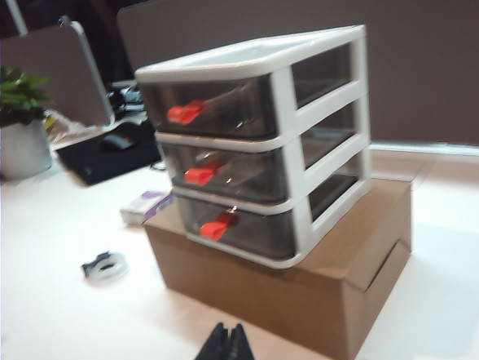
The distance separating the drawer at (261,147) from the fingertips is 0.171 m.
